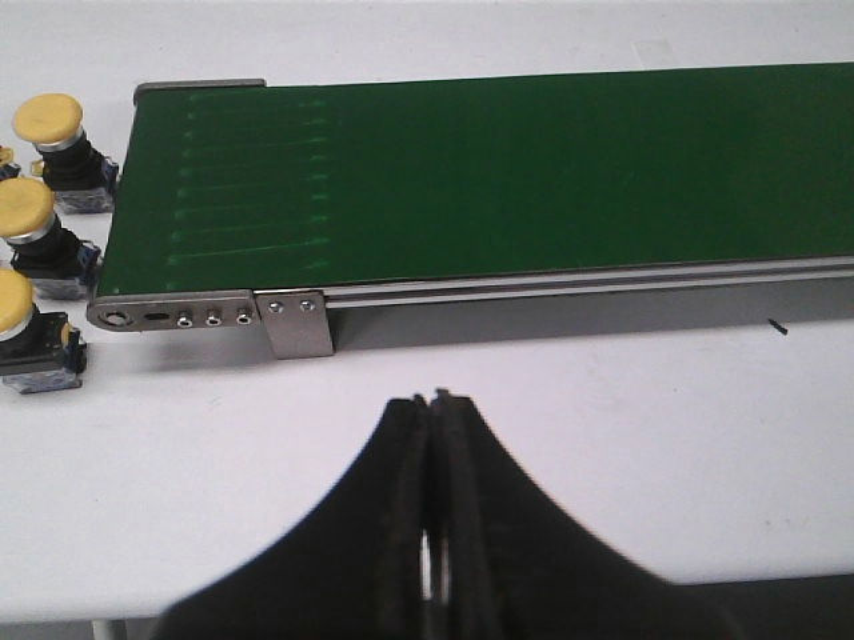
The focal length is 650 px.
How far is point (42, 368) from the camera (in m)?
0.345
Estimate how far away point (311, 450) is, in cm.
35.5
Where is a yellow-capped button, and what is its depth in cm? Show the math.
Location: (48, 119)
Edges: (14, 118), (82, 118)
Size in pixels = 82 - 14 = 68 px
Actual size ≈ 3.7 cm
Depth = focal length * actual size / size in pixels = 650 * 3.7 / 68 = 35.4 cm
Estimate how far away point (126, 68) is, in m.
0.513
